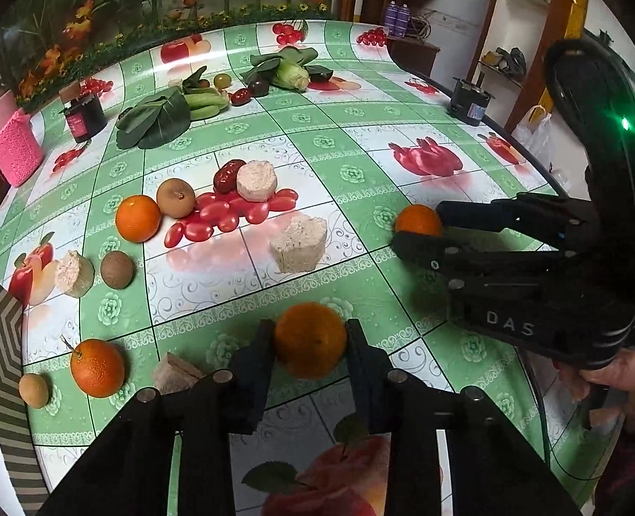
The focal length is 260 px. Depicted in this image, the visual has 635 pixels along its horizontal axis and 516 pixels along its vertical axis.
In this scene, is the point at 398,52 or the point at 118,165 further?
the point at 398,52

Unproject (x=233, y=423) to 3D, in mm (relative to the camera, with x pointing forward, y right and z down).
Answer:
(64, -25, 50)

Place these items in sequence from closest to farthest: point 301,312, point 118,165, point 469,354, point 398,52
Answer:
1. point 301,312
2. point 469,354
3. point 118,165
4. point 398,52

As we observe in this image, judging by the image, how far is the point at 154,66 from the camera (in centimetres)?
29.3

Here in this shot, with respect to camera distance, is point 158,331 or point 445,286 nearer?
point 158,331

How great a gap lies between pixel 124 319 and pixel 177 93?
0.217 meters

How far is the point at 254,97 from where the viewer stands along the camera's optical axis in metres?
0.276

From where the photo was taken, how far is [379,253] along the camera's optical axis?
0.161 m

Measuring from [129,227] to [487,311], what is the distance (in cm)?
18.9

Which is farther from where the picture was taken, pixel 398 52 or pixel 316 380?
pixel 398 52

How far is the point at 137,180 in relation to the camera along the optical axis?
0.179 meters

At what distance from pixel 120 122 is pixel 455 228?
344 mm

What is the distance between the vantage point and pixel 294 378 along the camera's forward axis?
11.5 centimetres

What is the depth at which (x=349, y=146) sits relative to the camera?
22.1cm

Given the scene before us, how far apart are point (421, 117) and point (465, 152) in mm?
78

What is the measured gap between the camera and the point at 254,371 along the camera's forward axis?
0.081 metres

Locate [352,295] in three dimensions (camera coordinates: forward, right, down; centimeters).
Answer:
(14.3, 2.0, 2.1)

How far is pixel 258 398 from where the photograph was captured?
7.5cm

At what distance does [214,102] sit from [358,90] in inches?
8.02

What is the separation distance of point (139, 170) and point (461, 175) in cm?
30.6

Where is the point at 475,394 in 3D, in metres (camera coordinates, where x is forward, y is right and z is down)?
(0.063, 0.050, 0.043)

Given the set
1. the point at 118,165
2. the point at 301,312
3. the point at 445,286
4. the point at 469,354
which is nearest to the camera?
the point at 301,312

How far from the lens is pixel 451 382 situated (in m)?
0.117
